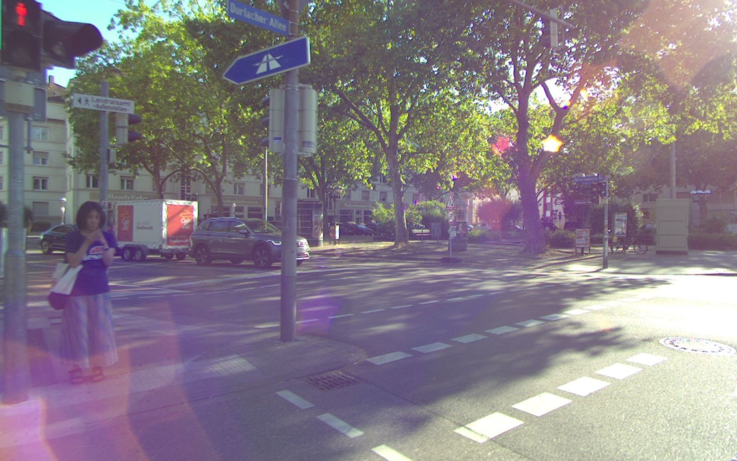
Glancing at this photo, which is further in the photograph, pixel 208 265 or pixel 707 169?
pixel 707 169

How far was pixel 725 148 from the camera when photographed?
147 feet

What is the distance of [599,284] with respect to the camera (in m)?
11.1

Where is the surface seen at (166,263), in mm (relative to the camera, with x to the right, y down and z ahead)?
(-7245, 1134, 16888)

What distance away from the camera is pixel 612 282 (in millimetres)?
11724

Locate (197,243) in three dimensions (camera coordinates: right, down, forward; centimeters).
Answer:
(-609, 44, 1672)

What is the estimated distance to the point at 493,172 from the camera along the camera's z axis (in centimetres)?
3199

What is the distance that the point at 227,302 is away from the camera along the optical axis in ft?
29.2

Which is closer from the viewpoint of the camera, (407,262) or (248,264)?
(248,264)

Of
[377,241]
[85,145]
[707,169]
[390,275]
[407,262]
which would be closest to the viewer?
[390,275]

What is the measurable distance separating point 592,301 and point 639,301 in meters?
0.78

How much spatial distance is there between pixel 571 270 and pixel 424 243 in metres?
15.1

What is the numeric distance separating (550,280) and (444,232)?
27926 millimetres

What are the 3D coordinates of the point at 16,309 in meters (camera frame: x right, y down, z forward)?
(-2.90, 0.63, 3.90)

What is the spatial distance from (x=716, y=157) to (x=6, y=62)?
55.4 meters

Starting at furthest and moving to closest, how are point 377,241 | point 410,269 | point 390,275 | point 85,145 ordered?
point 85,145, point 377,241, point 410,269, point 390,275

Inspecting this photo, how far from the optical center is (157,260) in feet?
58.9

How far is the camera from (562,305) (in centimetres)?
829

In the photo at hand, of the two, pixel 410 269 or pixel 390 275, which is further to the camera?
pixel 410 269

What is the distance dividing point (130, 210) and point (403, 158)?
67.8 ft

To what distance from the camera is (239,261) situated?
17869 mm

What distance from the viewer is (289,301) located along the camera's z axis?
9.03 metres

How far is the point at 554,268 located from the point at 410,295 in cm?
904
